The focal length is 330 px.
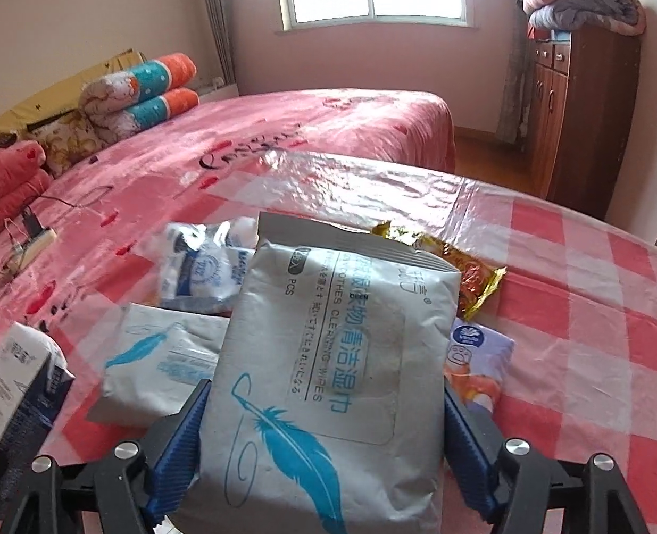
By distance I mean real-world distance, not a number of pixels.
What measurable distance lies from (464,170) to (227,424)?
190.4 cm

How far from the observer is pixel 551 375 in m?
0.156

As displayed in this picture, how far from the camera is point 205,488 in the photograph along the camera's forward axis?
7.5cm

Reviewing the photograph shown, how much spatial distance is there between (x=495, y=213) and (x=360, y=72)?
240.2cm

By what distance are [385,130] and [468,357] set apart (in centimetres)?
78.4

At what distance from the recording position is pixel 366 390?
3.75 inches

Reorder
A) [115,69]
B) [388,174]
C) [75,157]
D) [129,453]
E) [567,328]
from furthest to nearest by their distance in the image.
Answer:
[115,69] → [75,157] → [388,174] → [567,328] → [129,453]

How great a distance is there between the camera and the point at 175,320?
0.606ft

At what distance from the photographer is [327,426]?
0.284 ft

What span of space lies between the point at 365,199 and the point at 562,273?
19.5 cm

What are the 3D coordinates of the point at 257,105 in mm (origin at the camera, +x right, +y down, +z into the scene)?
(-333, -782, 1414)

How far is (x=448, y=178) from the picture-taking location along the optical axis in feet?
1.108

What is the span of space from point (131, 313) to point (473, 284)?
8.90 inches

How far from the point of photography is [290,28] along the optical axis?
2.166 meters

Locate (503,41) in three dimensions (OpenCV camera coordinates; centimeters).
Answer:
(117.1, -156.2, 159.5)

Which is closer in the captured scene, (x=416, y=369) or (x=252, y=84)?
(x=416, y=369)

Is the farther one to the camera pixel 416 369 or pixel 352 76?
pixel 352 76

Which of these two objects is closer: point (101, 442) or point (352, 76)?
point (101, 442)

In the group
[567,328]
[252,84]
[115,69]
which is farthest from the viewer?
[252,84]

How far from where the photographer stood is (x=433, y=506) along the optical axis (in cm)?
7.3

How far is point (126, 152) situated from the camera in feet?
3.808

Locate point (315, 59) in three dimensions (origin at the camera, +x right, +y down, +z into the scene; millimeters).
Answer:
(-97, -1673, 2259)

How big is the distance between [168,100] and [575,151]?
210.2 centimetres
